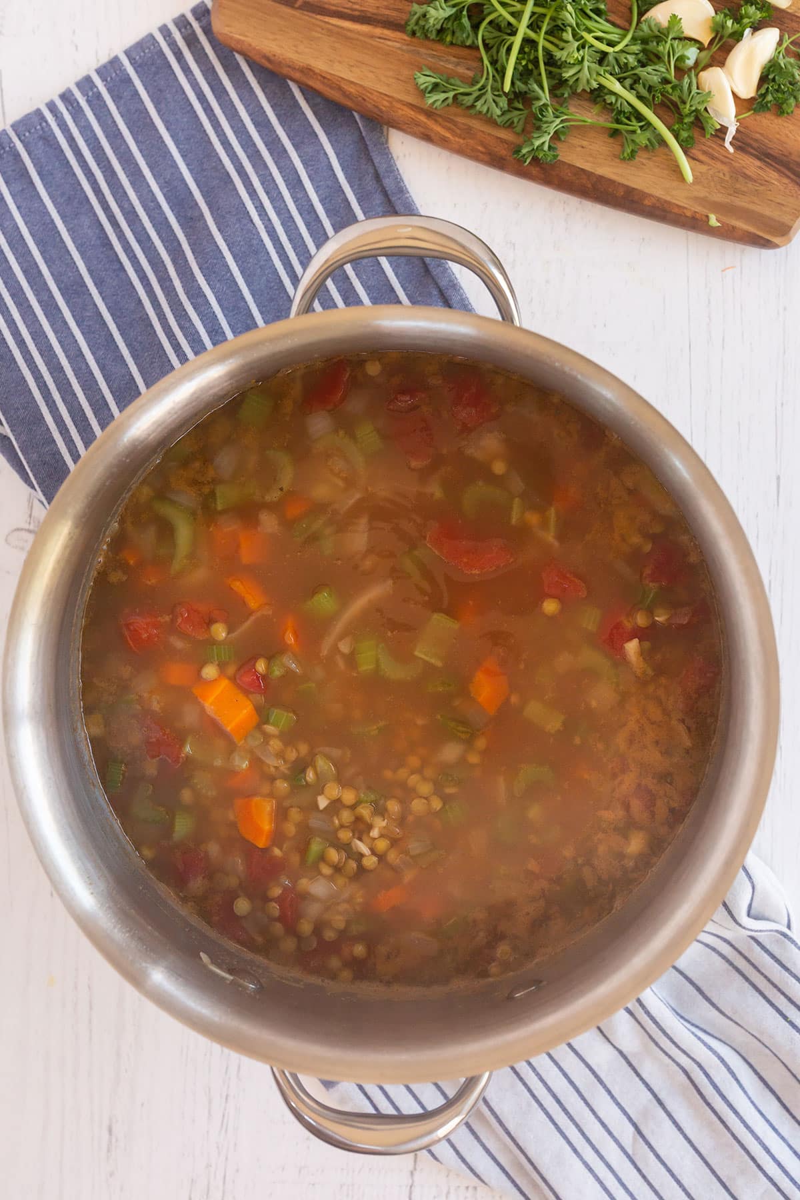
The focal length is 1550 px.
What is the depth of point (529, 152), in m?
0.587
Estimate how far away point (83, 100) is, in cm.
59.8
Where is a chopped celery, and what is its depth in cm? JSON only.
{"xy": [179, 528], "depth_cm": 52.0}
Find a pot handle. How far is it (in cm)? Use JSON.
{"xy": [408, 247], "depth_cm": 51.8}
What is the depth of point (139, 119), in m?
0.597
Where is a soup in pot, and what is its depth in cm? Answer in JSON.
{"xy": [399, 670], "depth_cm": 52.5}
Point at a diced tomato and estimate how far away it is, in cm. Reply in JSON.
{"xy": [469, 550], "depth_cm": 52.0}
